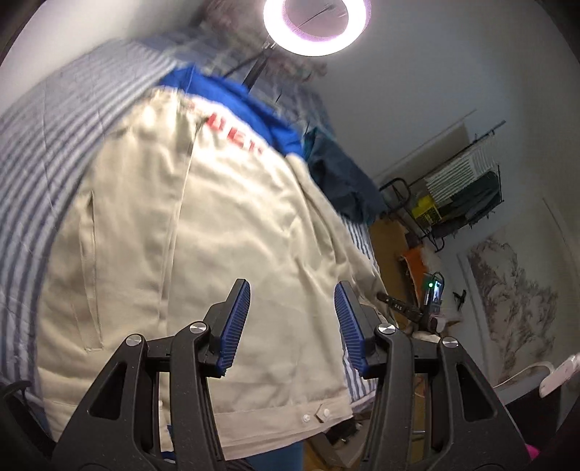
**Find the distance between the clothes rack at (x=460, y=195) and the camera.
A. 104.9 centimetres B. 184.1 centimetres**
B.

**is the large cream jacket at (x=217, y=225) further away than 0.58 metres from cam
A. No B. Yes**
A.

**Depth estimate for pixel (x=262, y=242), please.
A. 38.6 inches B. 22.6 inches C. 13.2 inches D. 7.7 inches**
C.

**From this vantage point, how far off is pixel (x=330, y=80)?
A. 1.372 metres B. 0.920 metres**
A.

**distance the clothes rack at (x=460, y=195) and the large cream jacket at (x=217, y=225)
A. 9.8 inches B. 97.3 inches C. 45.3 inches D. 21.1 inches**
B.

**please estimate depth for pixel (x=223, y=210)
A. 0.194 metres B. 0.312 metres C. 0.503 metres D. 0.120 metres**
B.

